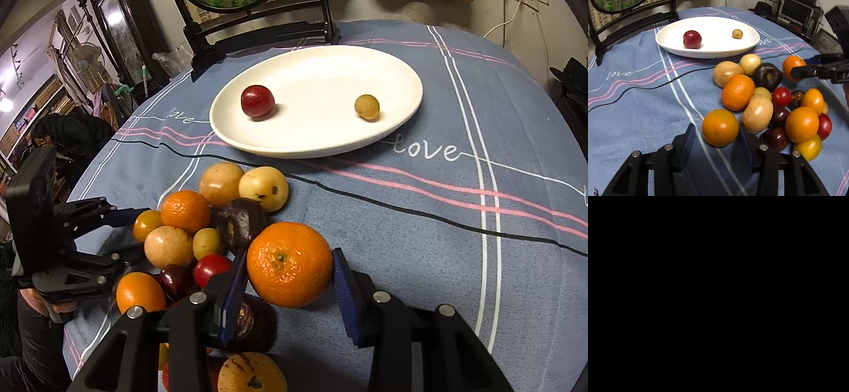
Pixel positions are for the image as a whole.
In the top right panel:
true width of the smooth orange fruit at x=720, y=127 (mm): 37
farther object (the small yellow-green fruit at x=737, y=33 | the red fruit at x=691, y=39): small yellow-green fruit
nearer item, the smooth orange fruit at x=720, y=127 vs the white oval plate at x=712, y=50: smooth orange fruit
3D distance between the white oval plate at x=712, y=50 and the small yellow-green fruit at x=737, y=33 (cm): 14
